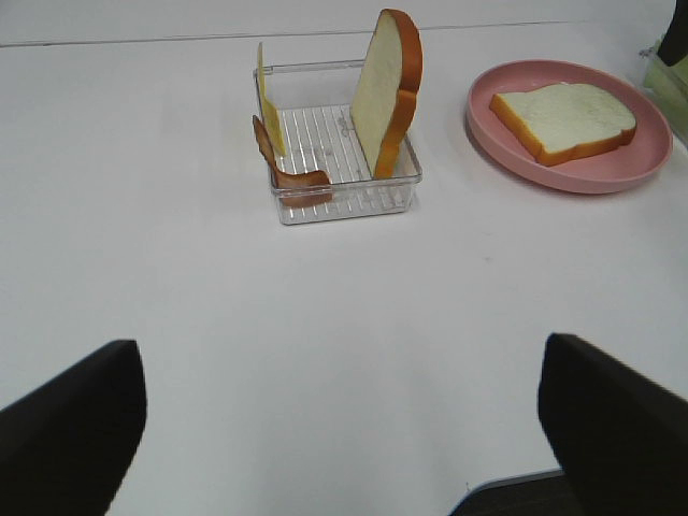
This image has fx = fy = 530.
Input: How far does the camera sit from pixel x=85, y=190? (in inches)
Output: 19.5 inches
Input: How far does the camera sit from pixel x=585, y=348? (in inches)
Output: 4.2 inches
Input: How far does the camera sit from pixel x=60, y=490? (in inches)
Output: 3.4 inches
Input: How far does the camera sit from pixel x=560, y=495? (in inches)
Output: 13.6 inches
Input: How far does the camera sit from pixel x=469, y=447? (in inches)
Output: 14.1 inches
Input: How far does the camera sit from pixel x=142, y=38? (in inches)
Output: 26.6 inches
